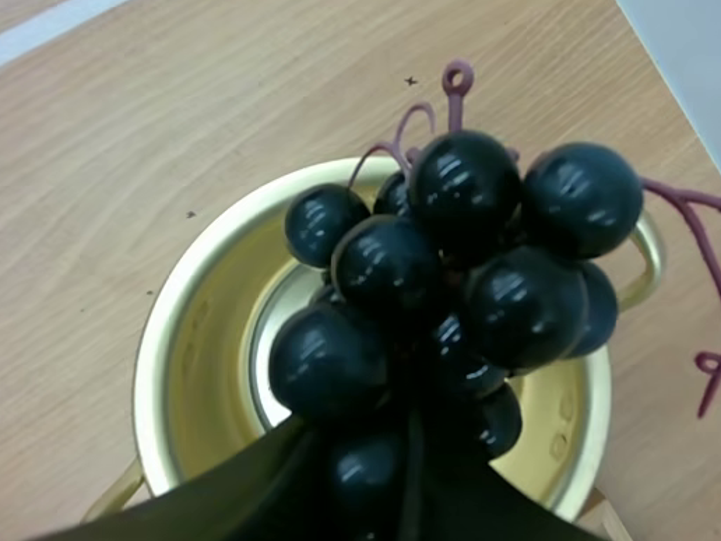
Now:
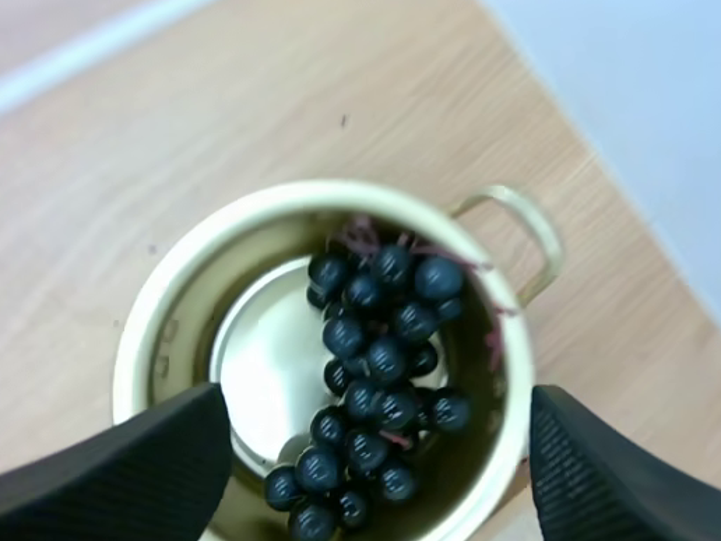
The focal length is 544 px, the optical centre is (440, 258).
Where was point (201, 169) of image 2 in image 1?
[249, 126]
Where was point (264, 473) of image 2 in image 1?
hidden
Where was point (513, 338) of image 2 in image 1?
[595, 361]
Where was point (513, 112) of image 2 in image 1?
[609, 79]
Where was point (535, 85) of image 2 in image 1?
[638, 48]
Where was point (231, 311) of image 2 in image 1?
[272, 289]
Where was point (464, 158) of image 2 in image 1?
[546, 131]
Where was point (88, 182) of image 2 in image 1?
[126, 133]
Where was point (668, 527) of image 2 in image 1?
on the gripper
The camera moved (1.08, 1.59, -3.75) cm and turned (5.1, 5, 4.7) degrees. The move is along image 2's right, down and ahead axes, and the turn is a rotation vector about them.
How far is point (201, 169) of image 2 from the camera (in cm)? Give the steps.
Same point in image 1: (249, 126)
Lens distortion: small
With the camera's turn undone = (249, 126) rotated by (-5.1, -5, -4.7) degrees = (189, 191)
Shift in y = 191 - 169 = 22 px
Pixels from centre = 191 - 258 = -67 px
Depth = (focal length × move down - pixels from centre × move ahead) / shift = (544 × 1.59 - (-67) × (-3.75)) / 22 = (864.96 - 251.25) / 22 = 613.71 / 22 = 27.9 cm
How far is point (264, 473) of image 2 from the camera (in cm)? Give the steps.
Same point in image 1: hidden, so can't triangulate
Estimated depth ≈ 26.7 cm
